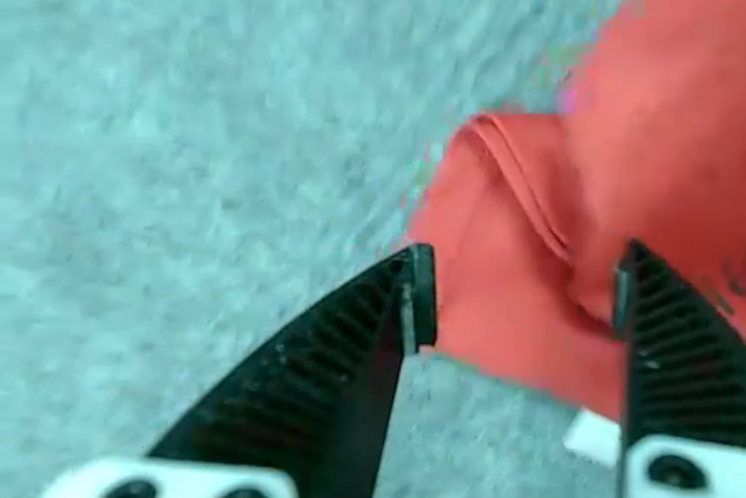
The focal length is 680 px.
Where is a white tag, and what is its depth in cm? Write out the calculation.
Position in the image: (597, 440)
Opposite edges: (586, 458), (603, 417)
Size in pixels = √((603 − 586)² + (458 − 417)²) = 44 px
Physical size ≈ 1.3 cm
Distance = focal length × physical size / size in pixels = 680 × 1.3 / 44 = 20.1 cm
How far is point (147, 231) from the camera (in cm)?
19.1
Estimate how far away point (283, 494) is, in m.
0.071
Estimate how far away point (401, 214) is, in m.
0.192
